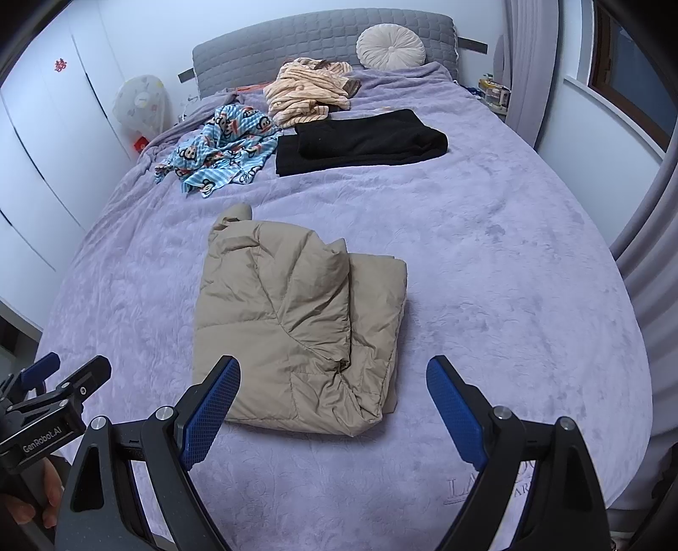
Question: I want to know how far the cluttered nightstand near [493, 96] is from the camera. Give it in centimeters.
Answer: 116.8 centimeters

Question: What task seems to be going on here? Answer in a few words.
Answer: Folding clothes on a bed

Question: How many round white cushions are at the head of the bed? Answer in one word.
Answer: One

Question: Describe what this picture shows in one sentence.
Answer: A gripper with blue pads reaches over a bed with a pale purple cover, where a folded beige padded garment lies in front of several other pieces of cloth and a round white cushion.

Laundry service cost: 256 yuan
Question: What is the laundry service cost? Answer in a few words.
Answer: 256 yuan

